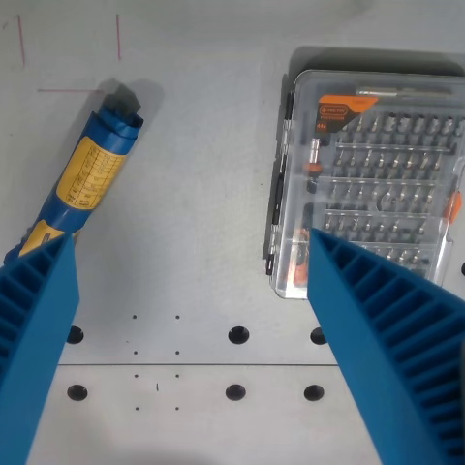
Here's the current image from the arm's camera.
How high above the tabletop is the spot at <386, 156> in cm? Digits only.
1.5

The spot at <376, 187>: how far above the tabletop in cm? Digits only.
1.6

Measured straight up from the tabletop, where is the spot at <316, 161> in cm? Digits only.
1.7

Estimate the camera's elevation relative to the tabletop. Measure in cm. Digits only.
41.6

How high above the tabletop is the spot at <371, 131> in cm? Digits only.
1.6

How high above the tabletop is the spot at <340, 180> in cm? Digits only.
1.6

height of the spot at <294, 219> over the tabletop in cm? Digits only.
1.7

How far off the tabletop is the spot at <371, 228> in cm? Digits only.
1.6

